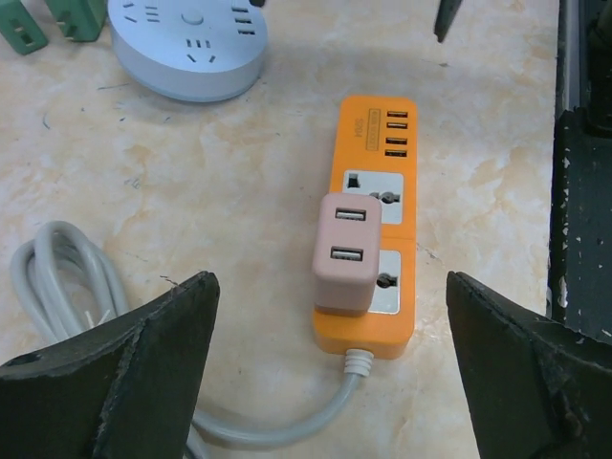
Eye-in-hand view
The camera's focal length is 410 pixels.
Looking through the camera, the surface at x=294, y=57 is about 334 mm away.
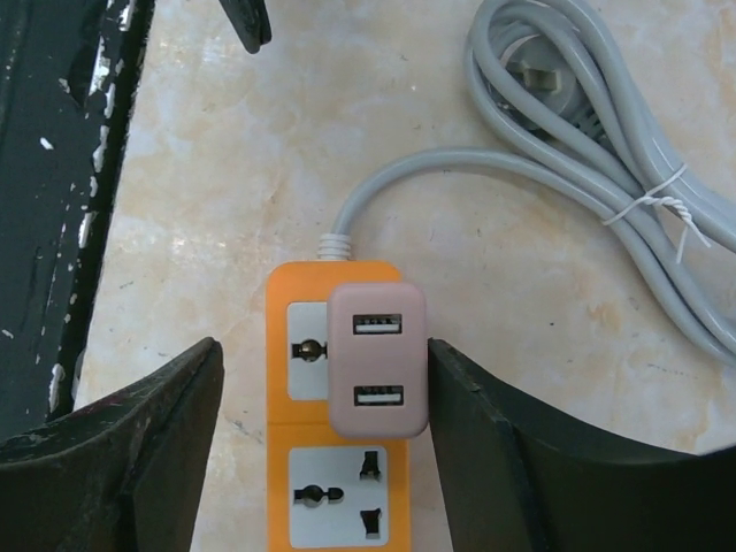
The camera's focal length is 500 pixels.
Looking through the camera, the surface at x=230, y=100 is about 205 mm away.
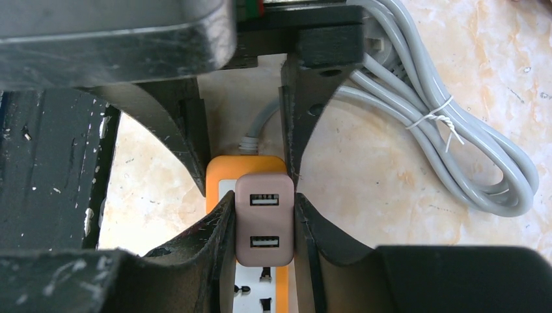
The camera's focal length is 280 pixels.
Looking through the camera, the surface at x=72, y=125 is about 186 mm away.
